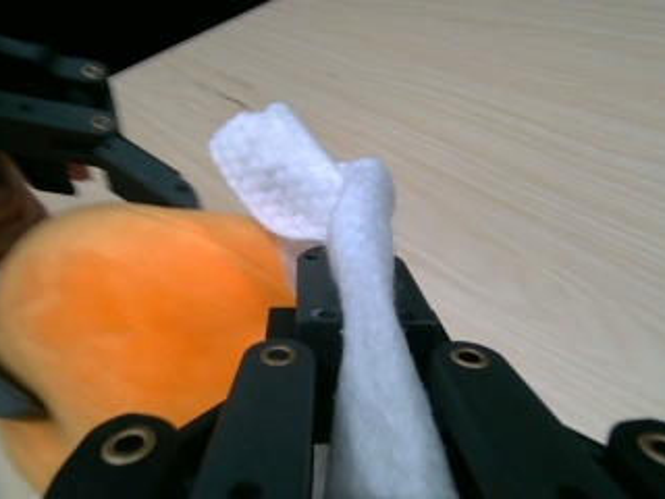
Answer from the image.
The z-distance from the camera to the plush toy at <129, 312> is 102 mm.
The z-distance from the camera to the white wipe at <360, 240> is 87 mm.
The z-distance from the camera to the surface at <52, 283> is 107 mm.
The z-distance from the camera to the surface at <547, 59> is 373 mm.
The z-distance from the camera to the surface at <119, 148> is 143 mm.
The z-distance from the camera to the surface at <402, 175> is 298 mm.
